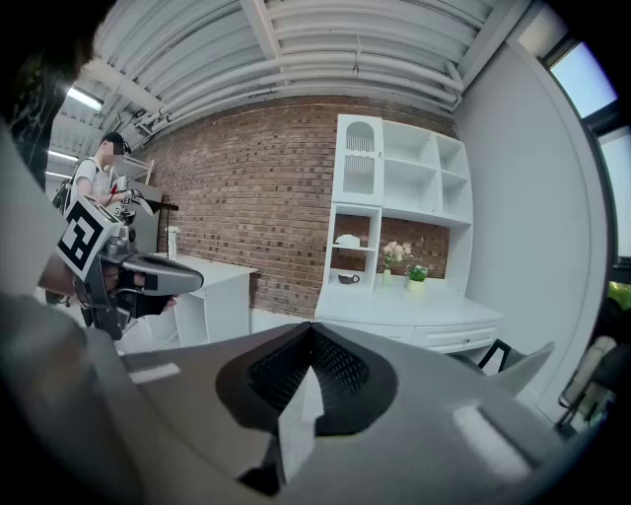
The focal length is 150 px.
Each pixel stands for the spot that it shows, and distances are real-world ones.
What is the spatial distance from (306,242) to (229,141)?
1.360 metres

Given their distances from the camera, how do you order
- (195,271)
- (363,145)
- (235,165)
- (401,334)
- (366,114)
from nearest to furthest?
(195,271), (401,334), (363,145), (366,114), (235,165)

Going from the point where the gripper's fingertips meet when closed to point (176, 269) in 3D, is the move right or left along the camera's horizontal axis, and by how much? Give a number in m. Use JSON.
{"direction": "left", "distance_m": 0.164}

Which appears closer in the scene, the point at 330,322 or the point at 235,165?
the point at 330,322

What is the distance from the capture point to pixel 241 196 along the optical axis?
123.8 cm

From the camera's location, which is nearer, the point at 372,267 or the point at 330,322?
the point at 330,322

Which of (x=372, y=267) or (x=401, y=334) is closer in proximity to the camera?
(x=401, y=334)

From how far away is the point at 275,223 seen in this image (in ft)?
3.964

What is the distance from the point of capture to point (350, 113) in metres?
1.077

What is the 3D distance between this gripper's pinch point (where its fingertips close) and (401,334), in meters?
0.576

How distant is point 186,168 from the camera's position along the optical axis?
1318mm

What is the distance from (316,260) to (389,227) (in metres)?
0.642

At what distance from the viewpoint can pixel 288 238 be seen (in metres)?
1.200

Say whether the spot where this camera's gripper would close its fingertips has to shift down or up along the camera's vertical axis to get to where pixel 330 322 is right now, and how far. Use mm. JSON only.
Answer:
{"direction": "down", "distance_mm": 209}

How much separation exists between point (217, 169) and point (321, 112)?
3.846ft

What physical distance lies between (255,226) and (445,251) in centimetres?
165.9

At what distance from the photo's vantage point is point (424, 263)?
3.522 ft

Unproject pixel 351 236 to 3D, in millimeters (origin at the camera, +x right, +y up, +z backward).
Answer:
(224, 83, -865)

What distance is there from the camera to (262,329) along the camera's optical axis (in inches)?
48.28

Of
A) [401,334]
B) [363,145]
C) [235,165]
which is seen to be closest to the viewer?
[401,334]

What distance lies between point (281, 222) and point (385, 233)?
839 mm

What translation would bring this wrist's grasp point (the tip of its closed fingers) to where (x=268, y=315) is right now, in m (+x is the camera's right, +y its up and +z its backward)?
(-0.391, -0.522, -1.122)

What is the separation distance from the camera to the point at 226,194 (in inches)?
49.48

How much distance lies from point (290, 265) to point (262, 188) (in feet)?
2.330

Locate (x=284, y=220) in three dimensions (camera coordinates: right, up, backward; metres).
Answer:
(-0.241, 0.245, -1.199)

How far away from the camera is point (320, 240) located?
3.841 feet

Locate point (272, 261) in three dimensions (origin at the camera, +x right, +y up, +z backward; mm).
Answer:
(-345, -98, -1223)
